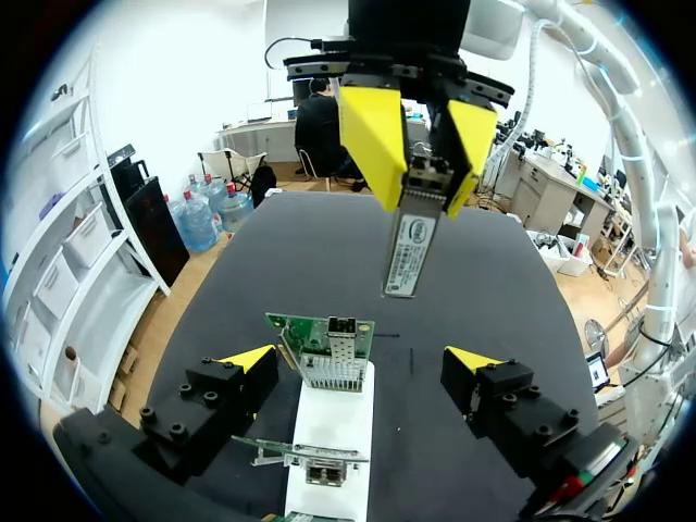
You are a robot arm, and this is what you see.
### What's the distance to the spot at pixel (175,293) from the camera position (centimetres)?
119.9 centimetres

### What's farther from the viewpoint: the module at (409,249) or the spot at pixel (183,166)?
the spot at pixel (183,166)

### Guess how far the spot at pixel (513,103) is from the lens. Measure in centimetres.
176.5 centimetres

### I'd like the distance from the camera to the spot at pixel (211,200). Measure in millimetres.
1461 millimetres

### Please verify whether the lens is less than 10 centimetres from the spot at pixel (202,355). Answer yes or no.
no

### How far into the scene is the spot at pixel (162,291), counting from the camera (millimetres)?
1134 millimetres

